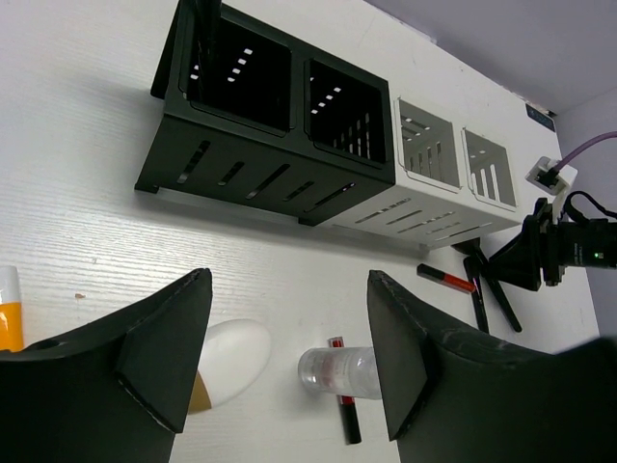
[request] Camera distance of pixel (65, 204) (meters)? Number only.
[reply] 0.30
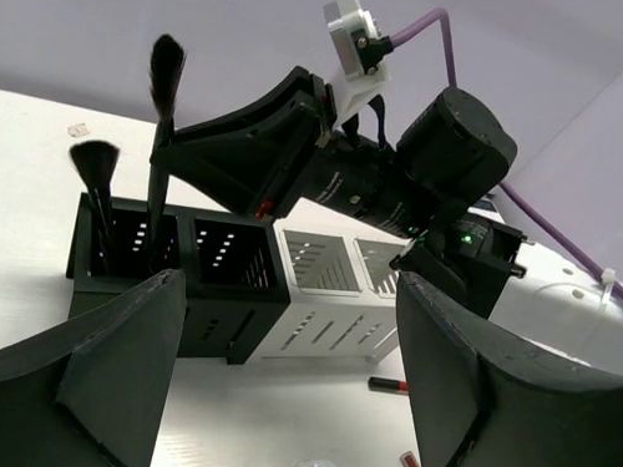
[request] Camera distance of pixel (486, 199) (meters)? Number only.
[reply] 1.08
